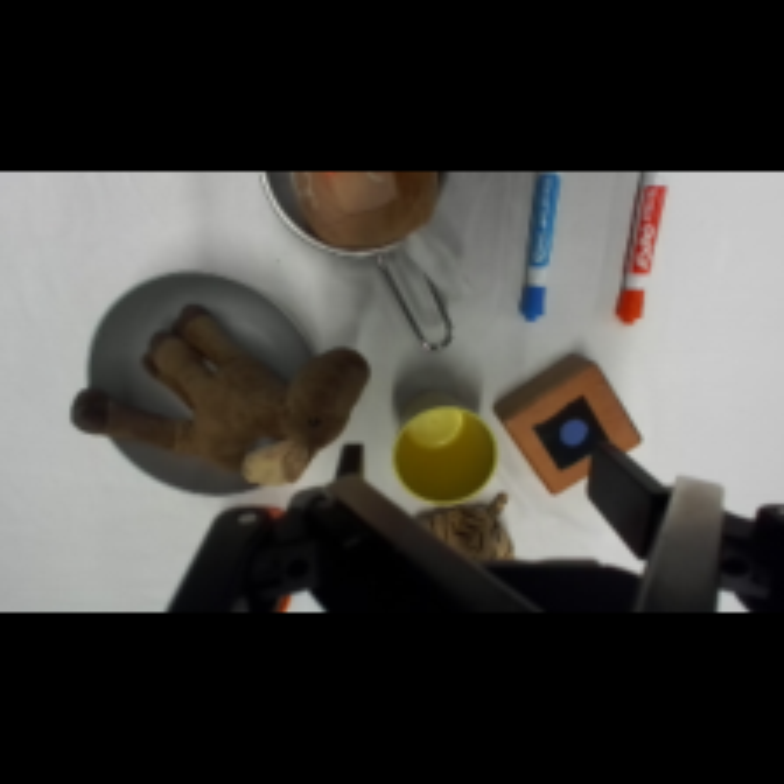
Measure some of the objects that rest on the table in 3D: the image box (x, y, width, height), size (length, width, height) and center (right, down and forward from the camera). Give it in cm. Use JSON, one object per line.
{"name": "red marker", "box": [616, 172, 52, 154], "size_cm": [11.7, 2.1, 1.5], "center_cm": [20.4, -11.7, 35.0]}
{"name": "wooden block", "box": [497, 354, 143, 140], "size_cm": [9.4, 9.1, 3.7], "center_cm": [15.2, 2.6, 37.7]}

